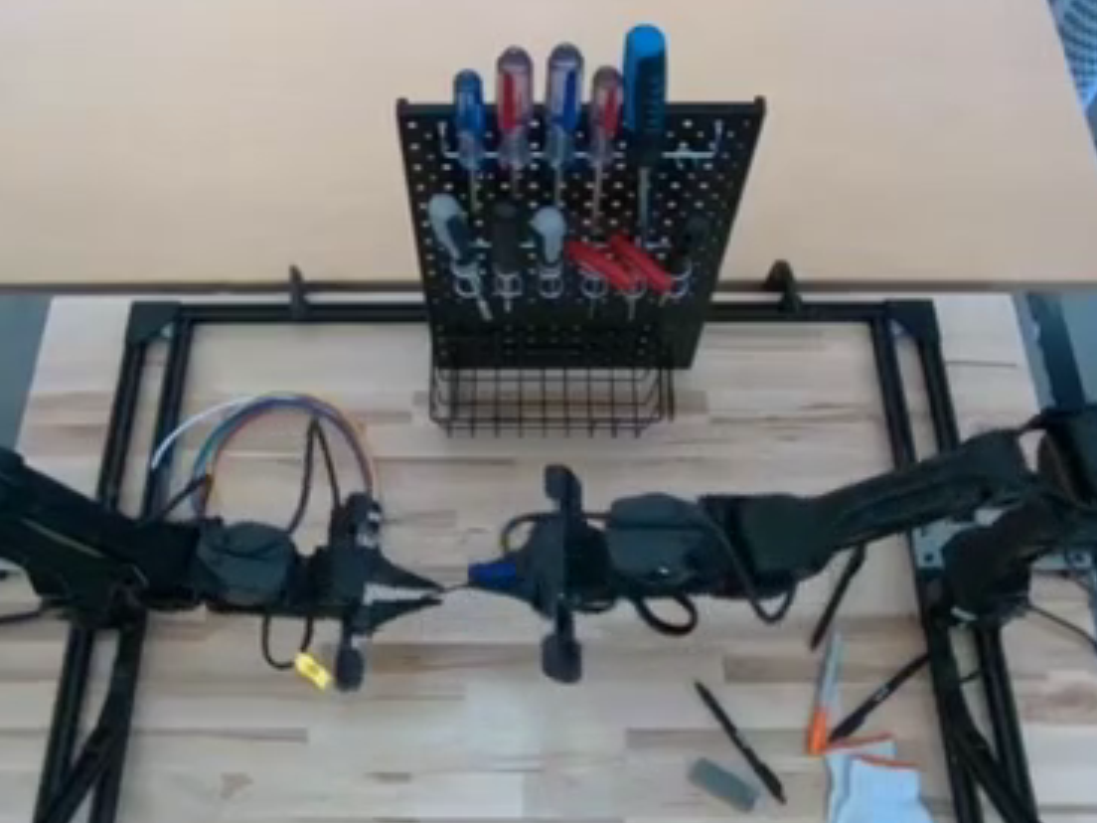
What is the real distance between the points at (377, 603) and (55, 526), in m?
0.28
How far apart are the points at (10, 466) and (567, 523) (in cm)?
42.7
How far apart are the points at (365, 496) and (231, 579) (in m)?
0.17
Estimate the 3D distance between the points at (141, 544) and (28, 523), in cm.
9.9
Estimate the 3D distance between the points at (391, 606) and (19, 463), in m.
0.34
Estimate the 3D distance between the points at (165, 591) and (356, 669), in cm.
17.9
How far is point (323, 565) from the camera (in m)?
0.84
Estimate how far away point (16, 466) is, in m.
0.72
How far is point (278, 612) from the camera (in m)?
0.87
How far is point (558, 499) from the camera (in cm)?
81.4
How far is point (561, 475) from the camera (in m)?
0.82
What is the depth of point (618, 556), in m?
0.78
